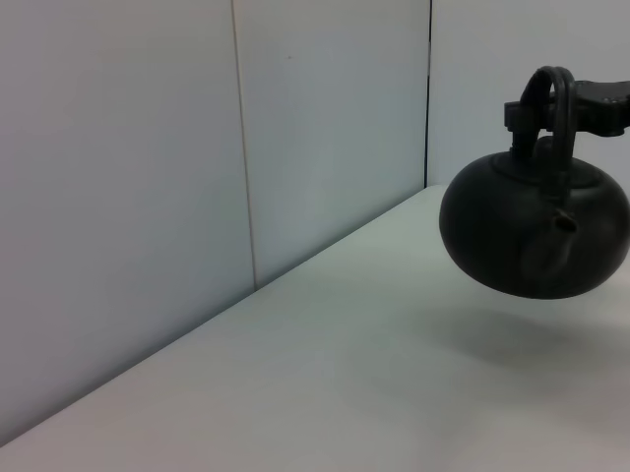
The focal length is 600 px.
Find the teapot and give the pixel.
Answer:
(536, 230)

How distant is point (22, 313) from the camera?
39.9 centimetres

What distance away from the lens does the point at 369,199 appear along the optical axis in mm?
776

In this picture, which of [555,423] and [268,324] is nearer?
[555,423]

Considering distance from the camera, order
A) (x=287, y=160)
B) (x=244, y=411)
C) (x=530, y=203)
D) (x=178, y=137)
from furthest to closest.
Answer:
1. (x=287, y=160)
2. (x=178, y=137)
3. (x=244, y=411)
4. (x=530, y=203)

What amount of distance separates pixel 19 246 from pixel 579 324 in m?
0.424

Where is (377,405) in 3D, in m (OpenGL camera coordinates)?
(0.047, -0.113, -0.407)

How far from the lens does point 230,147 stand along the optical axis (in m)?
0.535

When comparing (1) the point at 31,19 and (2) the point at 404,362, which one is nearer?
(1) the point at 31,19

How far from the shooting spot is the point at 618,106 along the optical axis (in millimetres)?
359

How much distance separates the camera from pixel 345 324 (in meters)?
0.518

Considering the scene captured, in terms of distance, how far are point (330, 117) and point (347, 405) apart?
354mm

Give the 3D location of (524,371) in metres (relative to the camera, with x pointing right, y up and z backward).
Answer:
(0.155, -0.096, -0.435)

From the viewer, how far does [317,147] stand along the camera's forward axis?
65.2 centimetres

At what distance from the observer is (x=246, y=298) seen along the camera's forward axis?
0.576m

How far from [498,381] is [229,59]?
33.6cm

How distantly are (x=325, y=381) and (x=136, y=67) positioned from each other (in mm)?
266

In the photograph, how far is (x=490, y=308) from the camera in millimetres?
529
